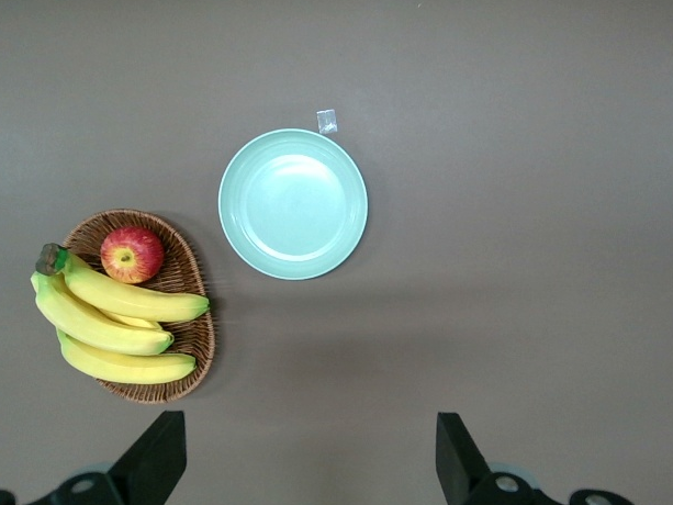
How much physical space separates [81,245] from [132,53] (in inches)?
10.66

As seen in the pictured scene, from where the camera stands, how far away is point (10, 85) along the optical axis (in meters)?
0.59

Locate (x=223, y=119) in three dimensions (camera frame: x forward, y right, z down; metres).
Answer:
(0.579, -0.153, -0.180)

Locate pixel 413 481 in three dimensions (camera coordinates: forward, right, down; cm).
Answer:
(62.9, 11.6, 34.4)

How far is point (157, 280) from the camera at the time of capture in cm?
59.7

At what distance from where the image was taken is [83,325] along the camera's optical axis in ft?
1.76

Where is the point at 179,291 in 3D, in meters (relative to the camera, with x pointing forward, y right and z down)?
(0.597, -0.220, 0.055)

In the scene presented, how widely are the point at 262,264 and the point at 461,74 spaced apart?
36.2 cm

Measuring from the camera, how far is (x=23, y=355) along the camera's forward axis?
2.128 feet

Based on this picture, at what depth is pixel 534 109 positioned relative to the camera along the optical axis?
54.8cm

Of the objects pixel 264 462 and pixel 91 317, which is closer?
pixel 91 317

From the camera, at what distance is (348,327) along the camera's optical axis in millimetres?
604

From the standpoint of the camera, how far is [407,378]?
608mm

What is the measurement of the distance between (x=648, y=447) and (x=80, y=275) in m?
0.81

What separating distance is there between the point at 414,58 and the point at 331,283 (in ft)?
1.04

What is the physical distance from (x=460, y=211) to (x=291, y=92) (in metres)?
0.28

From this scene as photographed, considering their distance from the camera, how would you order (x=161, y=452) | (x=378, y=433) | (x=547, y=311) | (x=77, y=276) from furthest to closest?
(x=378, y=433), (x=547, y=311), (x=77, y=276), (x=161, y=452)

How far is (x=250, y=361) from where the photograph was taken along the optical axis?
2.041 feet

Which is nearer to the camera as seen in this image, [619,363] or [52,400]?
[619,363]

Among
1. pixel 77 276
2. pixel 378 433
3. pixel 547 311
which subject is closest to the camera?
pixel 77 276

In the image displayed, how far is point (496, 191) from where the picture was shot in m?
0.56

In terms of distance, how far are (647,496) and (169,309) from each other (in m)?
0.73
